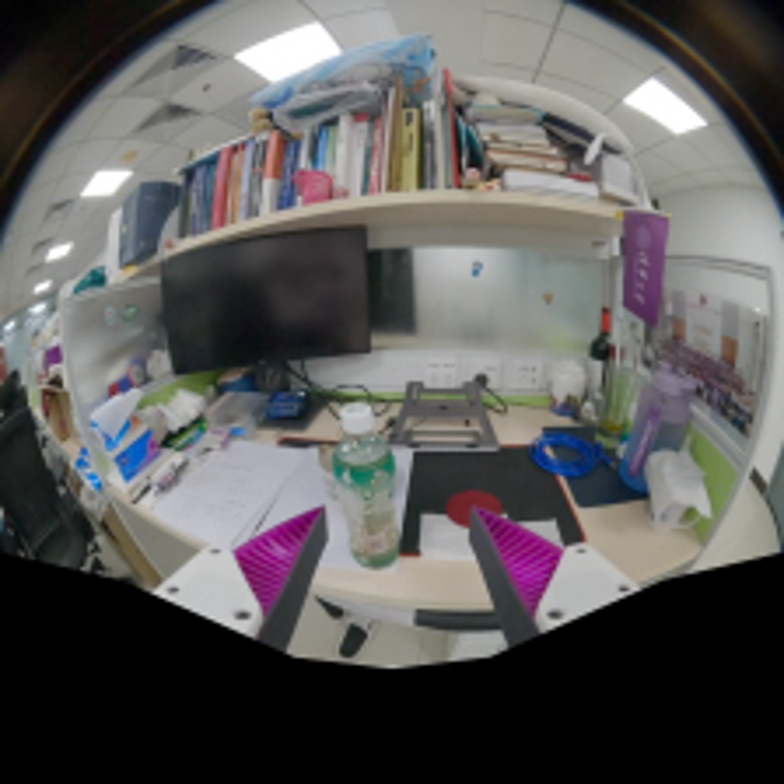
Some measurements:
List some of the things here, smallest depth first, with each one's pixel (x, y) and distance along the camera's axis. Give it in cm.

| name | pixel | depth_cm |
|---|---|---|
| green plastic bottle | [362, 463] | 26.8 |
| white paper sheet | [439, 537] | 38.8 |
| black desk mat | [600, 488] | 42.6 |
| red round coaster | [460, 505] | 44.2 |
| white paper sheet | [225, 495] | 46.2 |
| book | [411, 138] | 46.3 |
| book | [341, 169] | 47.5 |
| book | [376, 166] | 47.9 |
| book | [358, 155] | 48.1 |
| white paper sheet | [306, 491] | 48.1 |
| book | [274, 148] | 49.1 |
| black desk mat | [512, 477] | 49.9 |
| blue coiled cable | [589, 453] | 52.0 |
| dark wine bottle | [596, 355] | 63.6 |
| black computer monitor | [278, 299] | 67.4 |

